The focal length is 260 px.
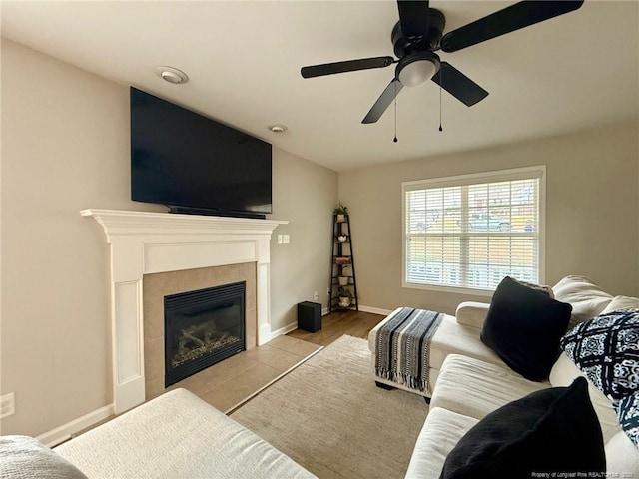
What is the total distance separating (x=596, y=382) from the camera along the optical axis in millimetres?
983

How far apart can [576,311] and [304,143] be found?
2.85 m

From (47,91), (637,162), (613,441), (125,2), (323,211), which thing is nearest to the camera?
(613,441)

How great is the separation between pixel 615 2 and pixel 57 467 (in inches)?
106

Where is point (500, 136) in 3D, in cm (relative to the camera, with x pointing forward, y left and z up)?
(296, -206, 118)

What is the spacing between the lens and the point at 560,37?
4.86 ft

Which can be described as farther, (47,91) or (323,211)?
(323,211)

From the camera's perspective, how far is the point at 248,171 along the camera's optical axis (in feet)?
9.23

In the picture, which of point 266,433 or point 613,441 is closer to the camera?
point 613,441

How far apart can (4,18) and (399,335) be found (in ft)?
10.0

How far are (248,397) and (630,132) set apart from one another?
4.43 meters

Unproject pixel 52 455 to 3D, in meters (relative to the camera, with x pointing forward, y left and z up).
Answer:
(0.63, 0.65, -0.52)

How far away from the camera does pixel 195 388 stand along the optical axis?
2182mm

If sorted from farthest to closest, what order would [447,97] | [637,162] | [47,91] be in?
[637,162]
[447,97]
[47,91]

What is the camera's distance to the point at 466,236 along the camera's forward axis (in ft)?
11.7

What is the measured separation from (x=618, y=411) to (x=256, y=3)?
2.15 metres

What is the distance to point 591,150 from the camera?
2.80m

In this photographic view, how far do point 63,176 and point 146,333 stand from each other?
125 centimetres

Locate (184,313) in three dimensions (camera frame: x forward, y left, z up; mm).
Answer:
(2389, 1241, -683)

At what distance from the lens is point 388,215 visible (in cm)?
411

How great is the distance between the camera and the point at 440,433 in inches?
41.9

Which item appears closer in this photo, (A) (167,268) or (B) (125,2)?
(B) (125,2)

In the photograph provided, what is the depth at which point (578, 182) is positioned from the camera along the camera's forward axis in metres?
2.88
